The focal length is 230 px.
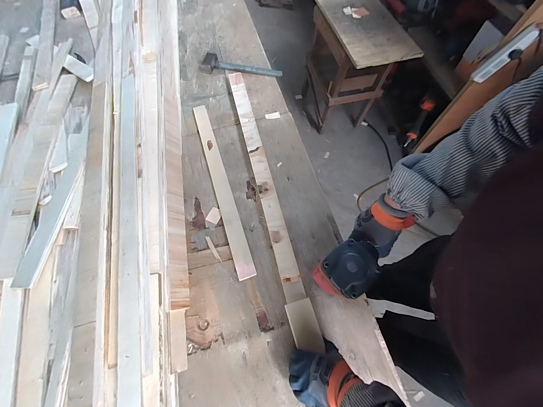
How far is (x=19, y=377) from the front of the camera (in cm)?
48.6

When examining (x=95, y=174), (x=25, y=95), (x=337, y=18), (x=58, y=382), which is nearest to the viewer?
(x=58, y=382)

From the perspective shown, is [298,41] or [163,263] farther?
[298,41]

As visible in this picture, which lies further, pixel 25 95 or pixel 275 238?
pixel 25 95

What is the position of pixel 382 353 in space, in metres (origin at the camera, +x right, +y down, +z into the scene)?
(0.251, 0.340, 0.525)

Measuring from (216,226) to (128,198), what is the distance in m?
0.226

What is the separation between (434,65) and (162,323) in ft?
4.774

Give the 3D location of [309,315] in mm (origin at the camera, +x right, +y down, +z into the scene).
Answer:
(85, 252, 522)

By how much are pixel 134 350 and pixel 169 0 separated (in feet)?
4.614

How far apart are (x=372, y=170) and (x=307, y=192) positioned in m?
0.953

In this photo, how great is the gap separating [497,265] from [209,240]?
0.578m

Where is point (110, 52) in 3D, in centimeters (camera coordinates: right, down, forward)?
(-58.8, -55.3, 84.5)

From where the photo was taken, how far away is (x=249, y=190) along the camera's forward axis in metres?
0.699

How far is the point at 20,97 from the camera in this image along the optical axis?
2.754ft

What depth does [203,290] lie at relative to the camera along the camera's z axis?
1.925 feet

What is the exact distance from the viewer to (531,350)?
0.523 feet

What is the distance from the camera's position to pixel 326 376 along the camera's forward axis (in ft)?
1.419

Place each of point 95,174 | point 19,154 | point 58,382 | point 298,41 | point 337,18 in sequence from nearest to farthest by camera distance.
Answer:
point 58,382 → point 95,174 → point 19,154 → point 337,18 → point 298,41

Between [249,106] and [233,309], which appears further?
[249,106]

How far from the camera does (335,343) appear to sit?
0.536 metres

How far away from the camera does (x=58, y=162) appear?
2.281 feet

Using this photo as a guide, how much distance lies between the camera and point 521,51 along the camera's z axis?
2.507 ft

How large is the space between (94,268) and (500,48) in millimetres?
1392
